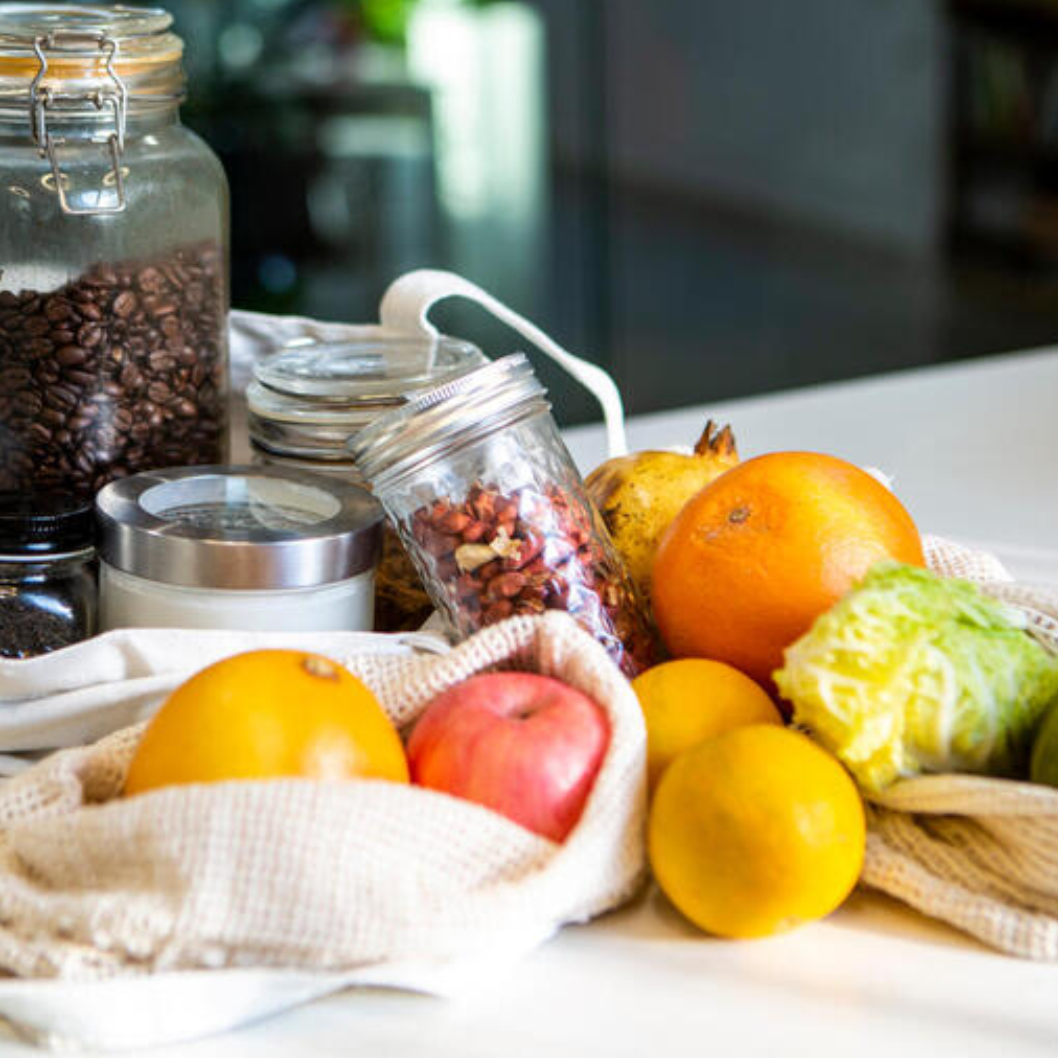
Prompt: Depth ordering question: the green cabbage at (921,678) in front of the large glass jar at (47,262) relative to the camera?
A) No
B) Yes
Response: B) Yes

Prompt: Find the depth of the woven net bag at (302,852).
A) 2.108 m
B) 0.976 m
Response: B) 0.976 m

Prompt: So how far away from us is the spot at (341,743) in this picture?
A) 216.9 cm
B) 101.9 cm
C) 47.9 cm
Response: B) 101.9 cm

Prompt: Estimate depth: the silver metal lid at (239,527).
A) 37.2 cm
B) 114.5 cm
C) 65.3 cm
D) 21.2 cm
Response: B) 114.5 cm

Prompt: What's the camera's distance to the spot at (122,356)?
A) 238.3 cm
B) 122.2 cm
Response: B) 122.2 cm

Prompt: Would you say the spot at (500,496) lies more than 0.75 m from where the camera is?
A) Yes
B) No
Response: A) Yes

